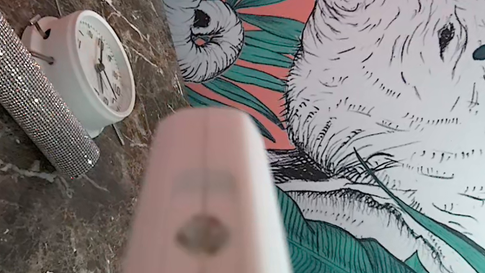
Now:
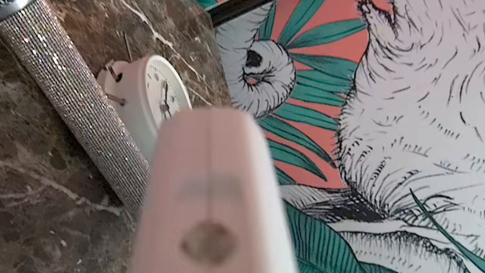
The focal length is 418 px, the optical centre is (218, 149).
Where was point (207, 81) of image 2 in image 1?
[152, 41]
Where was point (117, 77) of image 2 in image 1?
[44, 34]
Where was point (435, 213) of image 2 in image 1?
[377, 170]
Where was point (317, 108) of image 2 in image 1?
[266, 70]
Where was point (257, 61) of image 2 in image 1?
[204, 21]
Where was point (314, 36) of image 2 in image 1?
out of view
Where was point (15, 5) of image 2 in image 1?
out of view
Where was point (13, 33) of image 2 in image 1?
out of view
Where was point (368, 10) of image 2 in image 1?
out of view
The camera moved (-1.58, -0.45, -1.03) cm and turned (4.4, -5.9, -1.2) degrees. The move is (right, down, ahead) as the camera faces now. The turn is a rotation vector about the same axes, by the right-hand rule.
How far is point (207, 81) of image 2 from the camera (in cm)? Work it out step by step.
In image 1: (152, 41)
Lens distortion: small, but non-square pixels can throw off triangulation
Depth ≈ 73.1 cm
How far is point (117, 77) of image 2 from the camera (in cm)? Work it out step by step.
In image 1: (44, 34)
Lens distortion: small, but non-square pixels can throw off triangulation
Depth ≈ 39.9 cm
